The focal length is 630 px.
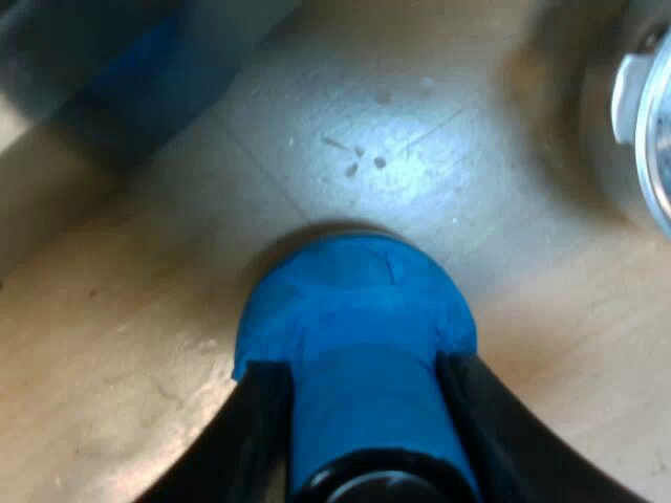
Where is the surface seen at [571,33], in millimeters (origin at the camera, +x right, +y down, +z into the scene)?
(49, -51, 139)

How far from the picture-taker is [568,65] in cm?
14.0

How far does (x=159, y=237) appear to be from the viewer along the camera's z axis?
14.0 cm

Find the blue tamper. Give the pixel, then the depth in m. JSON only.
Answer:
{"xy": [356, 304], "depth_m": 0.118}

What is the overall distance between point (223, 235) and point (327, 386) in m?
0.06

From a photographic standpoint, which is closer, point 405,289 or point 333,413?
point 333,413

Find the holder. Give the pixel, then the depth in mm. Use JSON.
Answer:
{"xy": [655, 126], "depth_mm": 108}

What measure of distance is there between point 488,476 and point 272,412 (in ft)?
0.11

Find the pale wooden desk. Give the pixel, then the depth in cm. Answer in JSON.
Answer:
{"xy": [126, 346], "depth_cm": 14.6}

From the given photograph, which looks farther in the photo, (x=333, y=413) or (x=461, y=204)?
(x=461, y=204)

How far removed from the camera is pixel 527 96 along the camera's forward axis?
5.56 inches

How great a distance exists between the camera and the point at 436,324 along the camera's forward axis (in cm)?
12.6

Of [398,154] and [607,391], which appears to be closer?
[398,154]

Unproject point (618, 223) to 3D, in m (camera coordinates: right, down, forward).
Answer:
(0.065, -0.010, 0.152)

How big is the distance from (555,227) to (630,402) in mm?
52

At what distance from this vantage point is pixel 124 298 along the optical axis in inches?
5.62

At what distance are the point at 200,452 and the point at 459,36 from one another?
3.93 inches

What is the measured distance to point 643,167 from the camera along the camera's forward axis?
0.362ft

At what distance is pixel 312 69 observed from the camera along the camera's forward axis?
0.13m

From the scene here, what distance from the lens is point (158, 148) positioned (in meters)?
0.14
